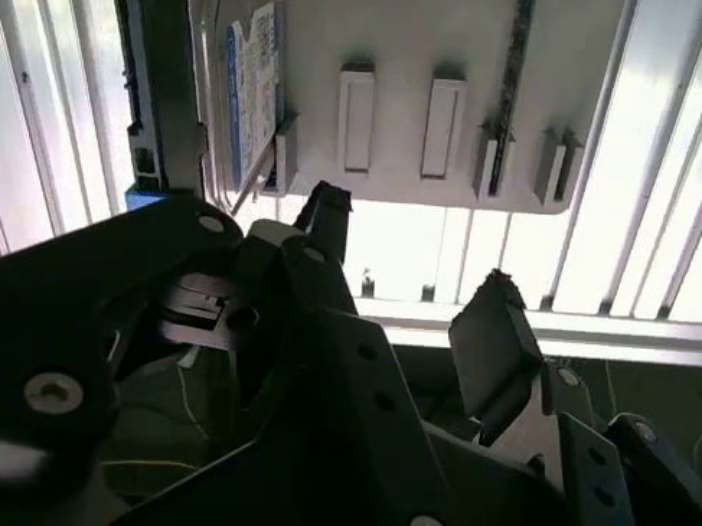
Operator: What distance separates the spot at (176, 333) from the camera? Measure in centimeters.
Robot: 9.8 cm
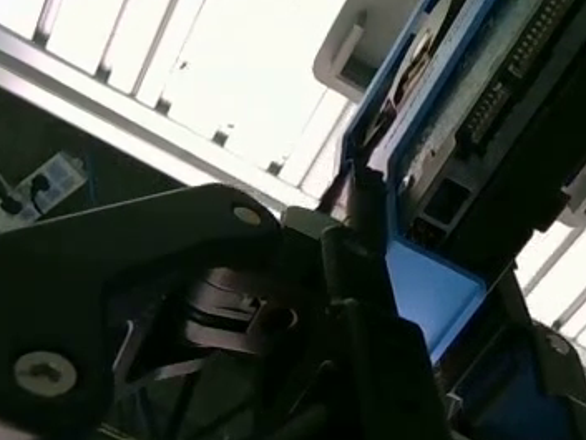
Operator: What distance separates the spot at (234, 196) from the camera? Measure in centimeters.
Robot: 11.2 cm
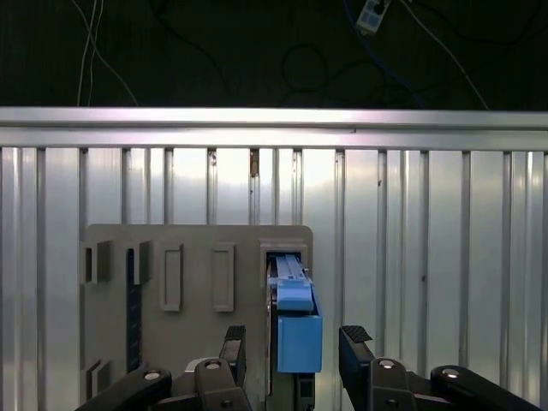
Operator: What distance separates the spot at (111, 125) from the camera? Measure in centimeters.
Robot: 31.7 cm
